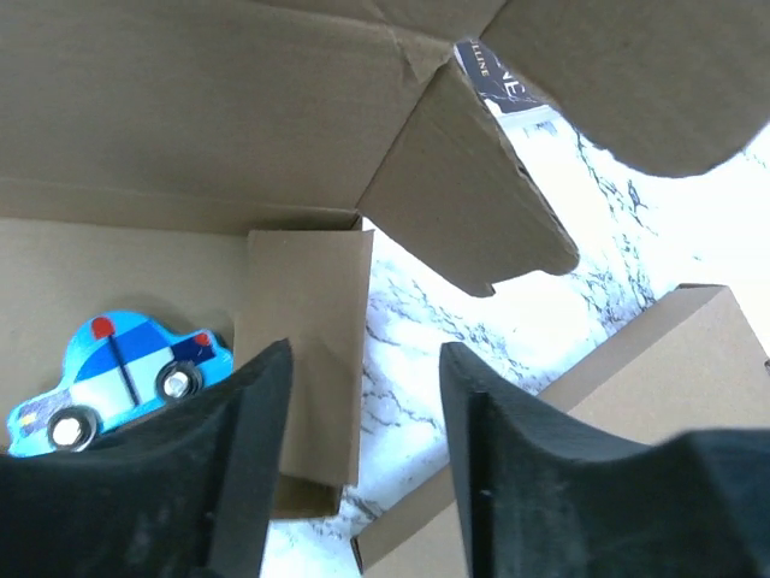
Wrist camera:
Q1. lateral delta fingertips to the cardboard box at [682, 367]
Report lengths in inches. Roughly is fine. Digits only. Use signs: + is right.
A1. +5

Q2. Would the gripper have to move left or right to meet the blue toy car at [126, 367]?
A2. left

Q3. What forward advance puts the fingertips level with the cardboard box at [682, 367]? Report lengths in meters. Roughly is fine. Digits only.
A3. 0.02

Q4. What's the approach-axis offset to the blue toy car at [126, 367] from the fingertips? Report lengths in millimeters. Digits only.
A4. 8

